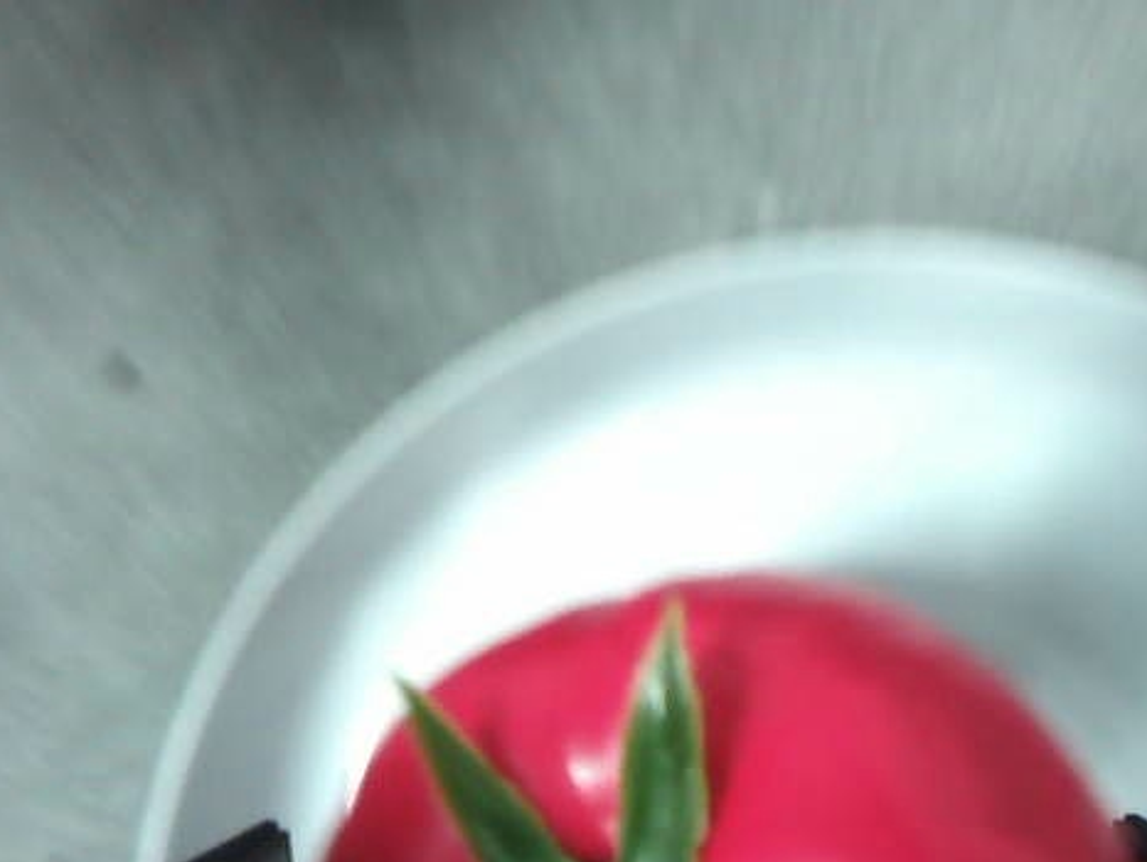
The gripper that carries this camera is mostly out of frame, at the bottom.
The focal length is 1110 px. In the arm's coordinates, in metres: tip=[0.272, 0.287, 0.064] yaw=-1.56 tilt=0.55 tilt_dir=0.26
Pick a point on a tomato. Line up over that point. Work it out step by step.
Tomato: at (911, 860)
Where the gripper would land: (707, 854)
Gap right in the image ≈ 0.021 m
Gap up in the image ≈ 0.003 m
Image right, in the arm's axes = (cos(yaw), sin(yaw)) = (cos(-1.56), sin(-1.56)) = (0.011, -1.000)
Image up, in the arm's axes = (-sin(yaw), cos(yaw)) = (1.000, 0.011)
Move = gap right · image right + gap up · image up = 0.021 · (0.011, -1.000) + 0.003 · (1.000, 0.011) = (0.003, -0.021) m
New position = tip + move = (0.272, 0.287) + (0.003, -0.021) = (0.275, 0.266) m
Distance to move = √(0.003² + (-0.021)²) = 0.021 m
Lined up to begin with (within 0.02 m)? 0.021 ≥ 0.02, so no
